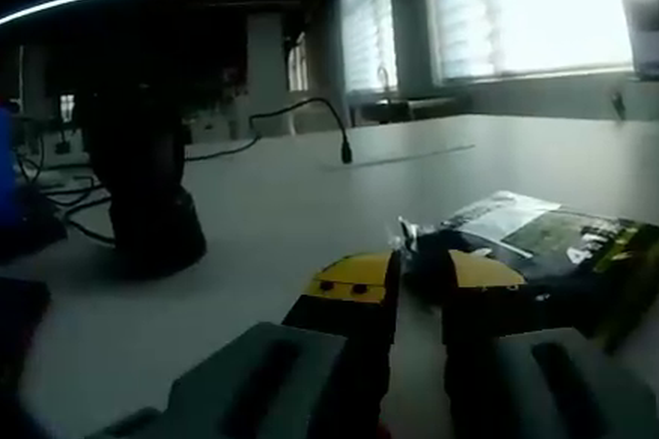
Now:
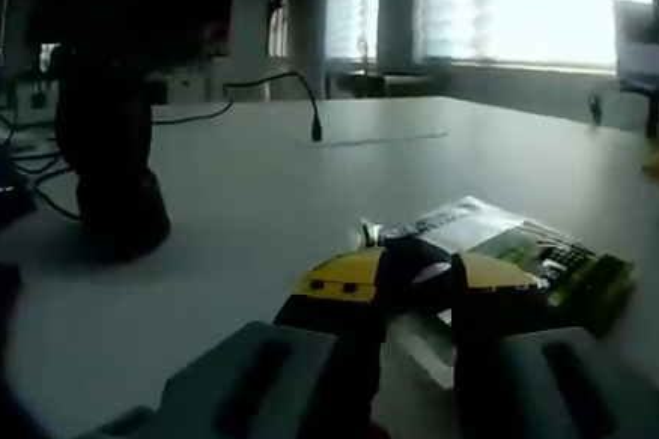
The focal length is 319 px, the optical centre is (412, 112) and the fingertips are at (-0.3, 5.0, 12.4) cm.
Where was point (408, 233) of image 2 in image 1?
[446, 227]
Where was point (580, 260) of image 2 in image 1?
[619, 231]
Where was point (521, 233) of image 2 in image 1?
[557, 215]
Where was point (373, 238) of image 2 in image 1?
[412, 234]
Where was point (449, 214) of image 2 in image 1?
[484, 207]
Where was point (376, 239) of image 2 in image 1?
[415, 235]
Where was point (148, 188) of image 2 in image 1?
[181, 206]
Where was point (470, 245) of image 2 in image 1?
[509, 231]
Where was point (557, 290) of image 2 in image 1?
[601, 260]
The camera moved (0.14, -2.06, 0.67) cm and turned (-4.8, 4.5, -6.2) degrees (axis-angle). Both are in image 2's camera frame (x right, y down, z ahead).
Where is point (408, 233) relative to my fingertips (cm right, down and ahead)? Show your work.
In image 1: (446, 227)
Lens distortion: small
With the camera's turn undone = (446, 227) rotated by (4.8, -4.5, 6.2) degrees = (409, 199)
Disparity in y = 199 - 233 = -34 px
Pixels from centre = 199 - 112 = 87 px
Depth = (focal length × move down - pixels from centre × move ahead) / disparity = (319 × (-2.06) - 87 × 0.67) / (-34) = (-657.14 - 58.29) / (-34) = -715.43 / (-34) = 21.0 cm
Right of the camera ≈ -0.3 cm
Down from the camera ≈ 8.5 cm
From the fingertips = (right, down, depth) - fingertips = (-0.3, 8.5, 21.0) - (-0.3, 5.0, 12.4) = (0.0, 3.5, 8.6) cm
Is that point where the fingertips would close? no
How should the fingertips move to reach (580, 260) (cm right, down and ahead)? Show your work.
In image 1: (619, 231)
Lens distortion: noticeable, but triangulation still works here
With the camera's turn undone = (619, 231) rotated by (4.8, -4.5, 6.2) degrees = (568, 216)
Disparity in y = 216 - 260 = -44 px
Pixels from centre = 216 - 112 = 104 px
Depth = (focal length × move down - pixels from centre × move ahead) / disparity = (319 × (-2.06) - 104 × 0.67) / (-44) = (-657.14 - 69.68) / (-44) = -726.82 / (-44) = 16.5 cm
Right of the camera ≈ 10.6 cm
Down from the camera ≈ 9.4 cm
From the fingertips = (right, down, depth) - fingertips = (10.6, 9.4, 16.5) - (-0.3, 5.0, 12.4) = (10.9, 4.4, 4.1) cm
Is that point where the fingertips would close? no
